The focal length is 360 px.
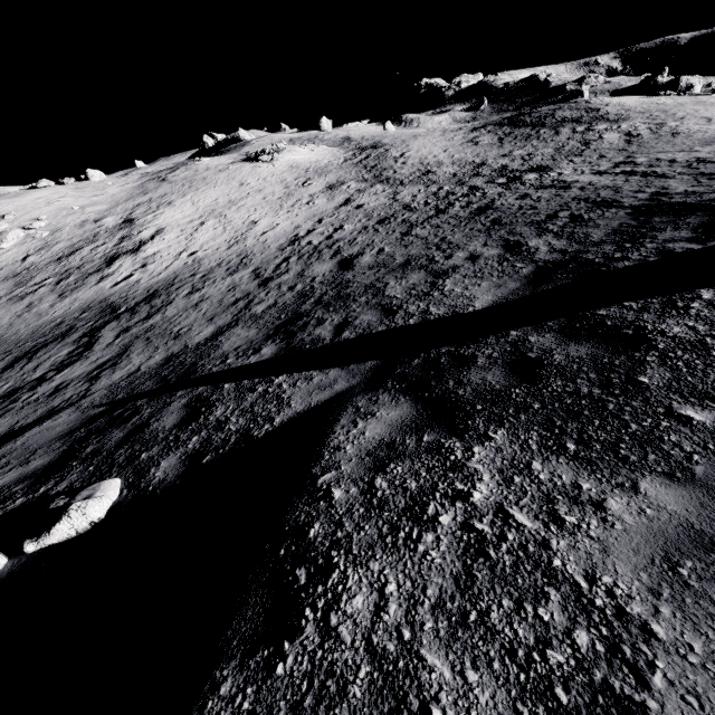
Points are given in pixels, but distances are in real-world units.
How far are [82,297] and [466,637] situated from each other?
68.2ft

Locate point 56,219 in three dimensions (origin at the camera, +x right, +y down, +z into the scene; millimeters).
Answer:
(-23292, -10674, 27656)

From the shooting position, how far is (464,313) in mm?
6395

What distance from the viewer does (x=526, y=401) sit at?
343cm

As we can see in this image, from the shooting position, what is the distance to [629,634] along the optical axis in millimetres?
1471

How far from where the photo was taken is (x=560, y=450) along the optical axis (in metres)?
2.70

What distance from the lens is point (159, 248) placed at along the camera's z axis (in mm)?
20906

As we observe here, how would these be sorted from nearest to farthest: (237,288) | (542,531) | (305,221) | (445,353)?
1. (542,531)
2. (445,353)
3. (237,288)
4. (305,221)

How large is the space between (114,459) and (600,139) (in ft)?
96.6

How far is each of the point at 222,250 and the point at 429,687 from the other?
2012cm

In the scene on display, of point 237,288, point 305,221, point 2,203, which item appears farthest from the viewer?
point 2,203

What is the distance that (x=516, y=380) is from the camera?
383 cm

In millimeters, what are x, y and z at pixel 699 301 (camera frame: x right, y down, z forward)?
(4000, -659, 4176)

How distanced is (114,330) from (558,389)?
46.6 feet

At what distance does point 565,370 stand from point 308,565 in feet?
10.1

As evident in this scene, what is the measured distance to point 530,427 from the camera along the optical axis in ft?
10.1

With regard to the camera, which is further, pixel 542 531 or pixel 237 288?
pixel 237 288

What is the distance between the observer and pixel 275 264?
1480 centimetres

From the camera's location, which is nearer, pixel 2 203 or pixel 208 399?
pixel 208 399

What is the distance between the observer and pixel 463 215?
1420 centimetres

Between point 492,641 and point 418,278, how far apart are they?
7943 mm

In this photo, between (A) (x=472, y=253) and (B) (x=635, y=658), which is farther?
(A) (x=472, y=253)

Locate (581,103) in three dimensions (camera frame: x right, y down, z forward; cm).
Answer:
(2060, -2337, 3288)
